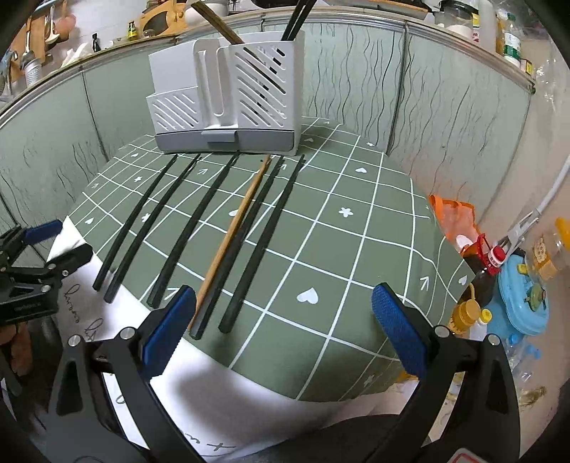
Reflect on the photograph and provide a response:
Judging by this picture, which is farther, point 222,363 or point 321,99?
point 321,99

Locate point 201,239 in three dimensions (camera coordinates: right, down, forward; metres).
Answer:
(-0.076, 0.012, 0.194)

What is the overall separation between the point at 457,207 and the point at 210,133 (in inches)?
26.54

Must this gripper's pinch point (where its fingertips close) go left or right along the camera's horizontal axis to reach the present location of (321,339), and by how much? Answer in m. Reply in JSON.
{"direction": "right", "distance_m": 0.025}

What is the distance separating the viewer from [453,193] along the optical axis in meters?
0.569

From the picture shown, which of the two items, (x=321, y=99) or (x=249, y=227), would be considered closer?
(x=249, y=227)

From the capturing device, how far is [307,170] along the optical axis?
10.81 inches

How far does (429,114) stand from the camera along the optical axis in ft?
1.515

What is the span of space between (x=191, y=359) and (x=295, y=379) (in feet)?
0.233

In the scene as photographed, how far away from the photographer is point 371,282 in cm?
16.2

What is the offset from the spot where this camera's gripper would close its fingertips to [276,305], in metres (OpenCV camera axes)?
(-0.006, 0.020, 0.022)

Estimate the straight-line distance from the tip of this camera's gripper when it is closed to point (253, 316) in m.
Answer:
0.038

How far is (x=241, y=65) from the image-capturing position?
212mm

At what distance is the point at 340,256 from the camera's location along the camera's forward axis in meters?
0.181

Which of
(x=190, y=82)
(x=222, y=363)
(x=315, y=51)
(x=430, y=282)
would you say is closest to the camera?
(x=222, y=363)

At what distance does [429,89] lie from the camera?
413 mm

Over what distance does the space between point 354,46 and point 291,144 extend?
1.555 feet

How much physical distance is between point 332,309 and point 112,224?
261 millimetres

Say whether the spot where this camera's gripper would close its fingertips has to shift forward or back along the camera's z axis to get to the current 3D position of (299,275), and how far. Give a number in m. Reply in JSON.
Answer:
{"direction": "forward", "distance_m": 0.041}

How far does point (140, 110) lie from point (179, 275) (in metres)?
0.872

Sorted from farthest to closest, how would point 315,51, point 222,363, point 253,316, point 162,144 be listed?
point 315,51 > point 162,144 > point 253,316 > point 222,363

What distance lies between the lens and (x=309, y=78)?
57.6cm

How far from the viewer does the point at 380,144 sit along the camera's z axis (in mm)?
616

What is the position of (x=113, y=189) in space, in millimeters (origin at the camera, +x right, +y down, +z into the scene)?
(-264, -60, 264)

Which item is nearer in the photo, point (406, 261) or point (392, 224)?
point (406, 261)

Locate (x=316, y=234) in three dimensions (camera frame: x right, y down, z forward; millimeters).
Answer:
(31, 6, 198)

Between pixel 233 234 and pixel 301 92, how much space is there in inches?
8.97
